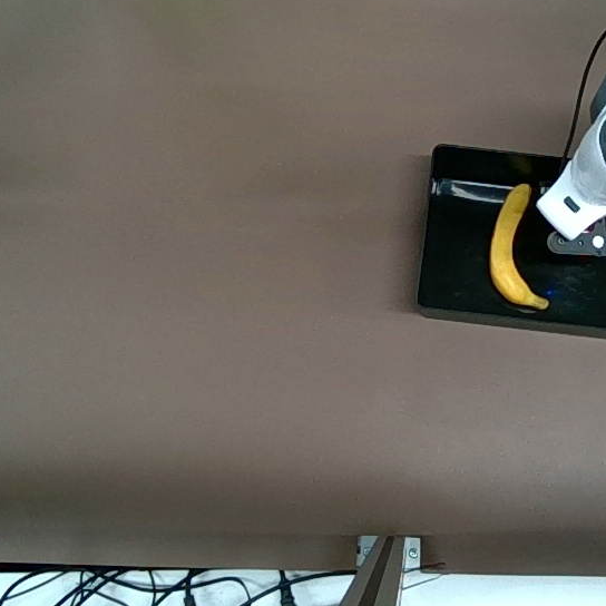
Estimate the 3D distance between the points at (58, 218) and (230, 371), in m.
0.365
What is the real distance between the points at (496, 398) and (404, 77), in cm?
53.0
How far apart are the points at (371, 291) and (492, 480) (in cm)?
31.5
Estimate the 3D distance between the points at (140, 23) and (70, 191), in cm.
31.4
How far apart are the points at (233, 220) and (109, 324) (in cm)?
23.4
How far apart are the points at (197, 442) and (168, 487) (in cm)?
6.7
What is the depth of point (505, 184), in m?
1.121
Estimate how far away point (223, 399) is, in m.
1.029
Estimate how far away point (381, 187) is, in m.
1.131
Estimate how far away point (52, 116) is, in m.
1.172
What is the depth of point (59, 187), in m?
1.130
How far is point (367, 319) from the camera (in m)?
1.068
